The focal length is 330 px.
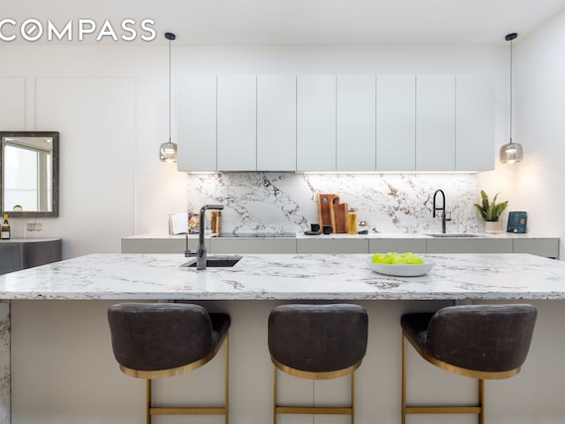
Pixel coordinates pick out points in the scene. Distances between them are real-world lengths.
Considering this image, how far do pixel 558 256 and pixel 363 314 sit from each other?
2.90 metres

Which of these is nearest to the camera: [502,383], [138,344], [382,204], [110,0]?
[138,344]

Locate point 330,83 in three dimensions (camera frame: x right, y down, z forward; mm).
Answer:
(491, -1312, 3333)

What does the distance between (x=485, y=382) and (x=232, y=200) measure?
287 centimetres

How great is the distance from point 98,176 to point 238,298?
3260mm

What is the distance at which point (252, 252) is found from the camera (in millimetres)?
3123

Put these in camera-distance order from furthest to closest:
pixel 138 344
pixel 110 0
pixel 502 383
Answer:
1. pixel 110 0
2. pixel 502 383
3. pixel 138 344

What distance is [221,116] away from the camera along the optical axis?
3374 mm

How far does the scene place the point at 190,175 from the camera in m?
3.79

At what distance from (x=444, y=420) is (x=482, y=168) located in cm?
259

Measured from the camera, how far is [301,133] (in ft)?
11.0

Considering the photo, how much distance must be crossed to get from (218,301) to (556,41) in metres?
3.80

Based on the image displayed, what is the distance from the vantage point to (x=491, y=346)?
1.13 metres

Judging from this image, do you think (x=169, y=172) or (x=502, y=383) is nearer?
(x=502, y=383)

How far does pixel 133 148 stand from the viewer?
378 cm

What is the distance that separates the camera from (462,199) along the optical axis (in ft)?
12.0

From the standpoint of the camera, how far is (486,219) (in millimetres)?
3555

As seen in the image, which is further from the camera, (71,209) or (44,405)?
(71,209)

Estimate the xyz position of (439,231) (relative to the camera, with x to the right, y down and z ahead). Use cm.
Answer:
(179, 23, 366)

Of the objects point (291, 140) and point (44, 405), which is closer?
point (44, 405)

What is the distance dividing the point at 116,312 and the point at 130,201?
2.88 m

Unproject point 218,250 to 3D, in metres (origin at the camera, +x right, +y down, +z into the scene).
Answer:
(-0.60, 0.37, 3.13)

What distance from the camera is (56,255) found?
3.66 metres
